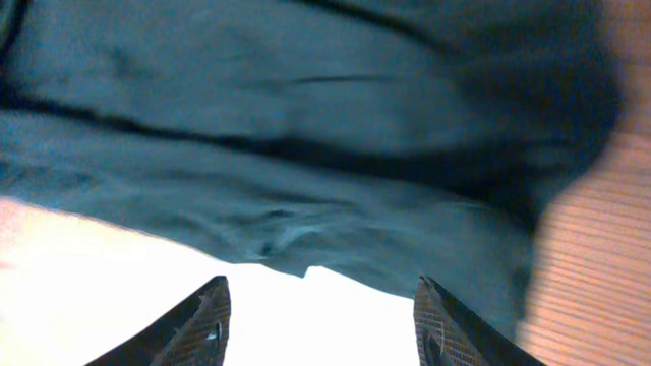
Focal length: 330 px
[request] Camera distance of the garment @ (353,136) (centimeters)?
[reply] About 18.7 centimetres from the camera.
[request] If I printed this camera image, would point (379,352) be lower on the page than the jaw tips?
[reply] Yes.
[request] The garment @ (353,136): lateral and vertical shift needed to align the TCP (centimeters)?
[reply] 1.7 centimetres right and 1.6 centimetres up should do it.
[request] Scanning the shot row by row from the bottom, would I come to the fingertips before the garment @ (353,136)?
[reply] Yes.
